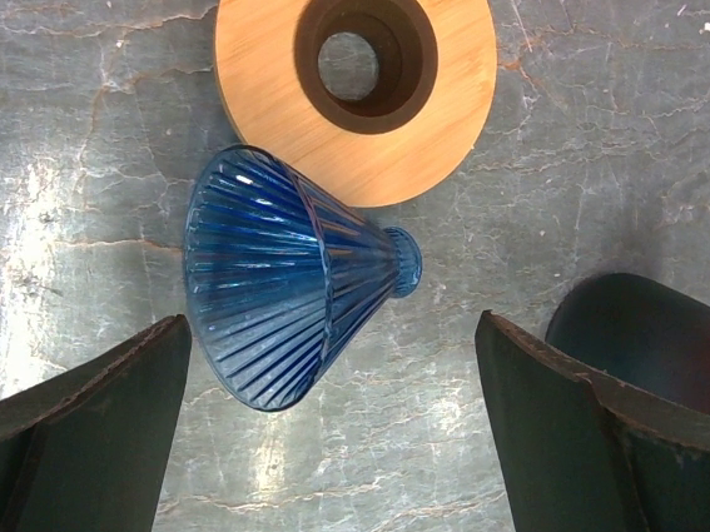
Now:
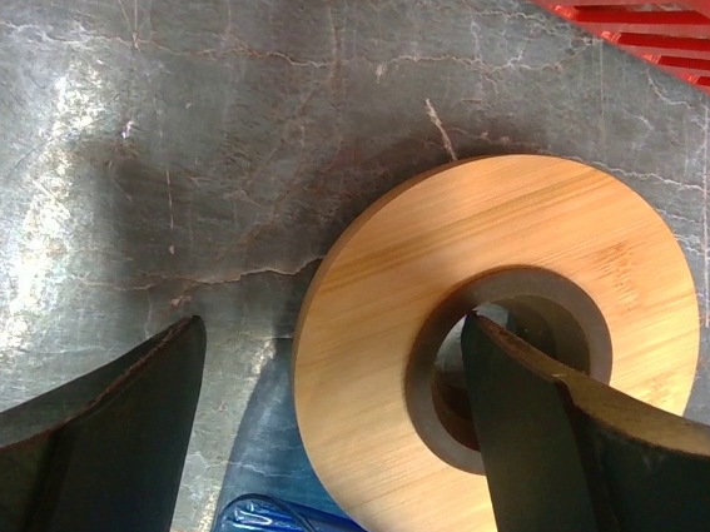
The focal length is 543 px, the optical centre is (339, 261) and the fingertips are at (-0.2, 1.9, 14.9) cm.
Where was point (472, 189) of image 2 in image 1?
out of view
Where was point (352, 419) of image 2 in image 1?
[263, 94]
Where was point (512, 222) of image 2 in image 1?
out of view
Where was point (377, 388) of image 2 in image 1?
[279, 74]
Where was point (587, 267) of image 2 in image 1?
out of view
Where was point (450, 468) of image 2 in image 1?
[344, 132]
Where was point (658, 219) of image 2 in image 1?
out of view
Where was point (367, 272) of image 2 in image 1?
out of view
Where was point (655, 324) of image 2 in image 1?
[459, 12]
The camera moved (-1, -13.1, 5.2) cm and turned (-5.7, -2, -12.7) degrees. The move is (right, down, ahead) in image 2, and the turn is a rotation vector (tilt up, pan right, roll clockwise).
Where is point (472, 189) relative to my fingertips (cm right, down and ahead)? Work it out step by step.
Same point in image 1: out of view, so can't triangulate
Depth by eye: about 13.2 cm
Right of the camera = (x - centre x) * depth / focal length = (472 - 339) * 13.2 / 543 = 3.2 cm
Down from the camera = (y - centre y) * depth / focal length = (189 - 261) * 13.2 / 543 = -1.8 cm
Offset = (right, down, depth) - fingertips = (3.2, -1.8, 13.2) - (-0.2, 1.9, 14.9) = (3.4, -3.7, -1.7) cm
Between the fingers? no
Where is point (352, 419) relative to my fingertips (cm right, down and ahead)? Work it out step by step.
Same point in image 1: (263, 94)
Lens distortion: small
Without the rotation = (263, 94) rotated by (5.7, 2, 12.7) degrees = (326, 23)
Parallax in y = 23 - 419 = -396 px
Pixels from centre = 23 - 261 = -238 px
Depth = (focal length * move down - pixels from centre * move ahead) / parallax = (543 * (-13.1) - (-238) * 5.2) / (-396) = (-7113.3 - (-1237.6)) / (-396) = -5875.7 / (-396) = 14.8 cm
Right of the camera = (x - centre x) * depth / focal length = (352 - 339) * 14.8 / 543 = 0.4 cm
Down from the camera = (y - centre y) * depth / focal length = (419 - 261) * 14.8 / 543 = 4.3 cm
Offset = (right, down, depth) - fingertips = (0.4, 4.3, 14.8) - (-0.2, 1.9, 14.9) = (0.6, 2.4, -0.1) cm
Between the fingers? maybe
